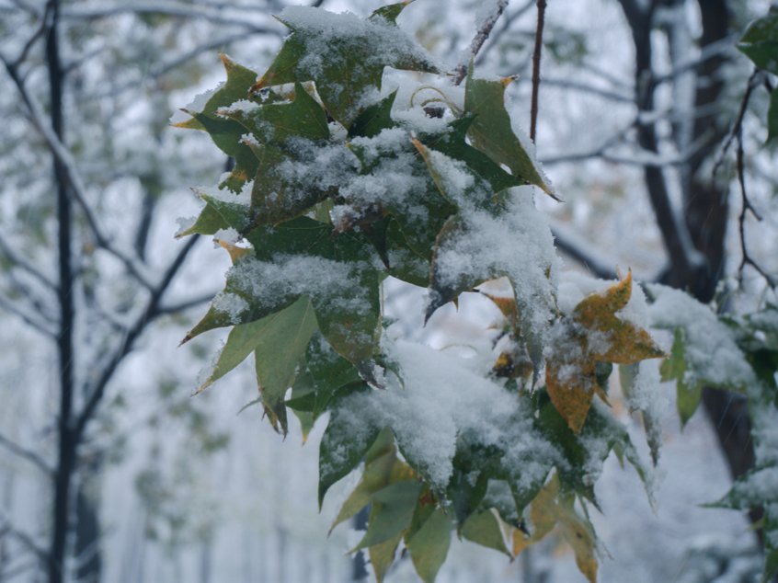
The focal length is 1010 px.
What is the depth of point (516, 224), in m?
0.687
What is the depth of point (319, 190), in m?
0.663
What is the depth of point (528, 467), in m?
0.803
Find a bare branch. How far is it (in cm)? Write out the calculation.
Position in the image: (130, 338)
Opposite edges: (73, 438), (194, 235)
Size in pixels = √((194 − 73)² + (438 − 235)²) = 236 px
Real size ≈ 45.0 cm
Depth = focal length × real size ÷ size in pixels = 1010 × 45.0 ÷ 236 = 192.6 cm
